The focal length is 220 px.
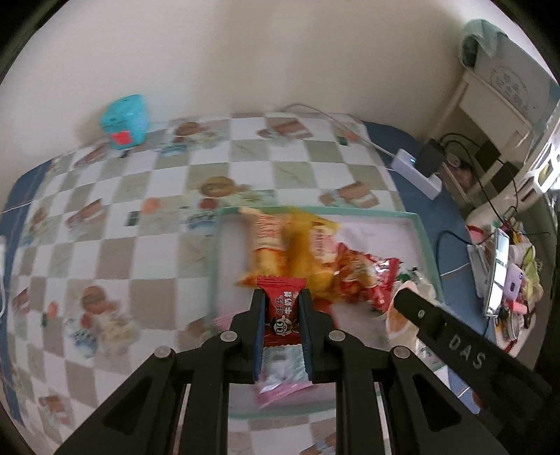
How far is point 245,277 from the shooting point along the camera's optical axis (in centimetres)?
20.8

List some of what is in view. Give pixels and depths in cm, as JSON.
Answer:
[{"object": "green-rimmed tray", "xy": [425, 242], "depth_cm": 26.8}, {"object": "teal box", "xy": [124, 121], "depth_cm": 26.2}, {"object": "pudding cup", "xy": [397, 320], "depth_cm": 16.6}, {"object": "small red candy packet", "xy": [282, 308], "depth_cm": 11.3}]

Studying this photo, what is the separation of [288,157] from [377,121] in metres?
0.307

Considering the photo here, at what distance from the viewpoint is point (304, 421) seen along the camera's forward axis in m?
0.174

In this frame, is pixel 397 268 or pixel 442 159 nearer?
pixel 397 268

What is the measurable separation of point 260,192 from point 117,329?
268 mm

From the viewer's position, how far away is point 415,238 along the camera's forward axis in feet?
0.942

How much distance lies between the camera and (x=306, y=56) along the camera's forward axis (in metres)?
0.298

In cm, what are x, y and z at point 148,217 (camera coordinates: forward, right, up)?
(26.2, -18.5, 3.3)

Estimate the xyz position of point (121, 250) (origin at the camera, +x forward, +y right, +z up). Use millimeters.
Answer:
(235, -214, -13)

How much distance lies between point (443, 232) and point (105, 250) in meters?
0.559

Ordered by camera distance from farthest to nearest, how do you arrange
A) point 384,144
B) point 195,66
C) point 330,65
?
1. point 384,144
2. point 330,65
3. point 195,66

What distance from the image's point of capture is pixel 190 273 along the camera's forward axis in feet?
0.778

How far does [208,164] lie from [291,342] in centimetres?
29.7

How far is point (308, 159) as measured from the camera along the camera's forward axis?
34.3 cm

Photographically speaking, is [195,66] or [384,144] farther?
[384,144]

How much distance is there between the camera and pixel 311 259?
203 millimetres

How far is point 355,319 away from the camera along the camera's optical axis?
23.1 centimetres
